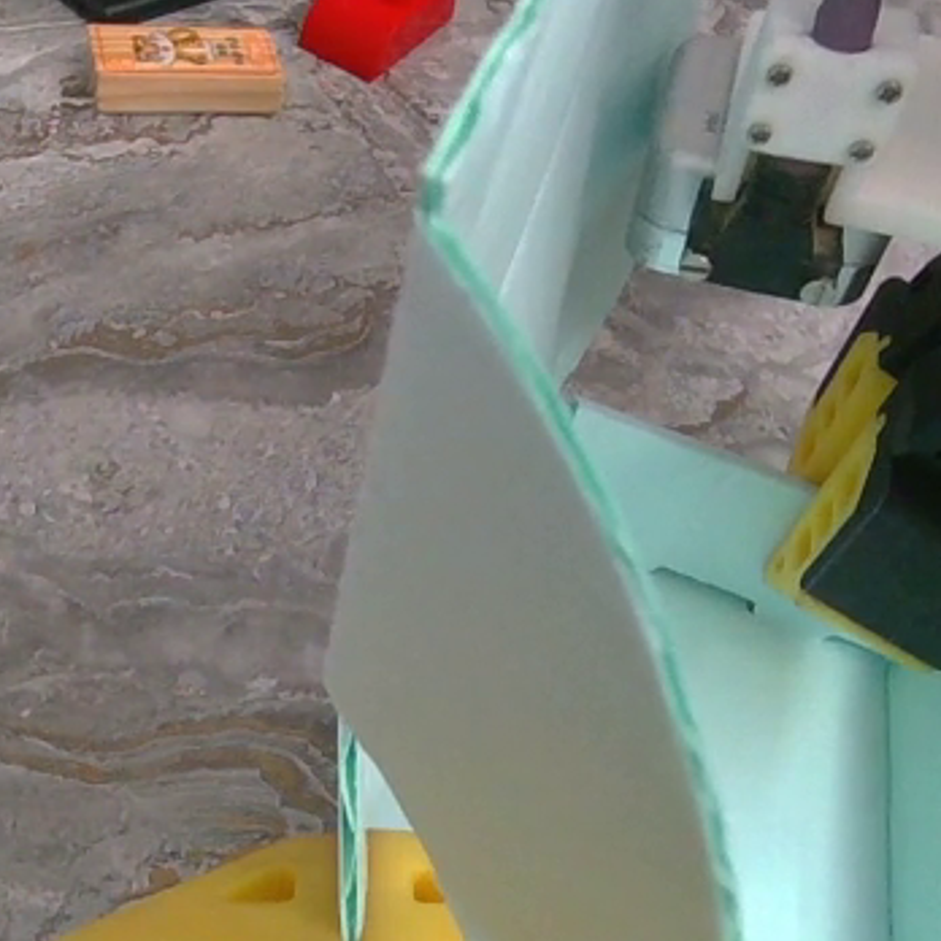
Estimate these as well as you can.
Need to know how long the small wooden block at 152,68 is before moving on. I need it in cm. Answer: About 6.0 centimetres
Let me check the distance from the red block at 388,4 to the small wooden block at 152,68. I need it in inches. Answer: About 3.7 inches
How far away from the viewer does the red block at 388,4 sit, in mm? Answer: About 373 millimetres
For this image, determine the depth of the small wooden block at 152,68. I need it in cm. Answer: About 33.3 centimetres
